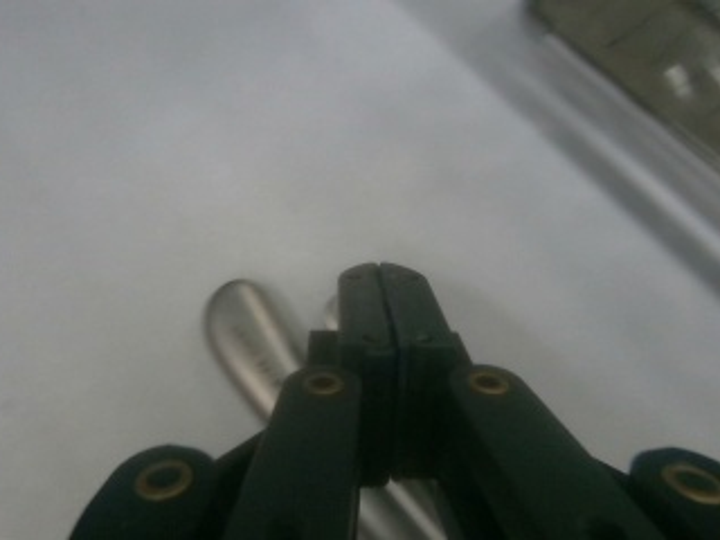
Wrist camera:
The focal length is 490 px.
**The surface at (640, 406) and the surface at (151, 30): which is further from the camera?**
It would be the surface at (151, 30).

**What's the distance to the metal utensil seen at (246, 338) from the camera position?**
The metal utensil seen at (246, 338) sits about 10.2 centimetres away.

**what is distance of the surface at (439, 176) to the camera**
Estimated at 12.9 centimetres.

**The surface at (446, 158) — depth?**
13.0 centimetres.

